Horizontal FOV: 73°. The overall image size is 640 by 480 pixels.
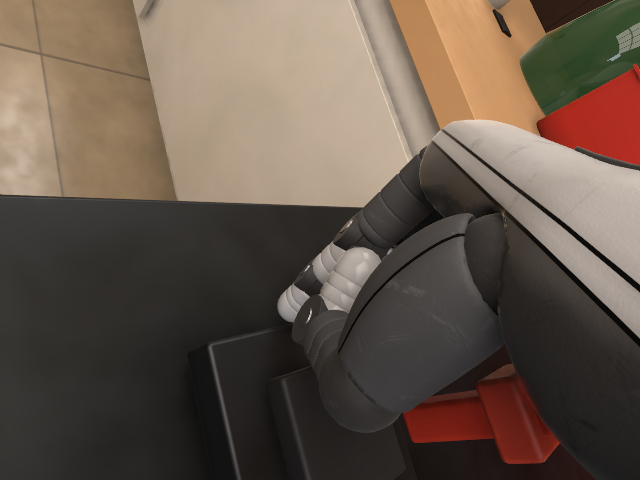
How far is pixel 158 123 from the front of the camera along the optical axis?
1331 mm

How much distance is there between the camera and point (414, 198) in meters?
0.14

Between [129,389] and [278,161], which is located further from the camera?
[278,161]

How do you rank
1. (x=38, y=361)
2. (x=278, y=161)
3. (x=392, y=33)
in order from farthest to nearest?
(x=278, y=161) > (x=392, y=33) > (x=38, y=361)

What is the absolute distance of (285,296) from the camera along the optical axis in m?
0.17

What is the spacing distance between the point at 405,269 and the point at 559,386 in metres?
0.04

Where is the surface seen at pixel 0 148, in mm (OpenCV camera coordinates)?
(-749, -215, 1005)

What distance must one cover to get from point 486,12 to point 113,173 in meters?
0.98

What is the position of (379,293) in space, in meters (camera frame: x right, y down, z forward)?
(0.013, 0.011, 0.092)

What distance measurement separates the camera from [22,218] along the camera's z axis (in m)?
0.14

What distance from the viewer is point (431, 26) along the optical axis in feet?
1.96

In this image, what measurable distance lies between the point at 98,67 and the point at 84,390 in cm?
137.9

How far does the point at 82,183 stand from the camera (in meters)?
1.10

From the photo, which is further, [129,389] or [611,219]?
[129,389]

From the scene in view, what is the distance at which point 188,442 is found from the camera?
0.504 feet

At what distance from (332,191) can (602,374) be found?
0.71 metres

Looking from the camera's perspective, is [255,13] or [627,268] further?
[255,13]

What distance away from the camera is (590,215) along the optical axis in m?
0.07

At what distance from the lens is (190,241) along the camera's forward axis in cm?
18.4

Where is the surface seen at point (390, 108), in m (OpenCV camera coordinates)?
(0.111, -0.207, 0.675)

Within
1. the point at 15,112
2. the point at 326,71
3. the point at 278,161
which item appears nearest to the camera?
the point at 326,71

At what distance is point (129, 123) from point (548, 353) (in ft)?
4.54
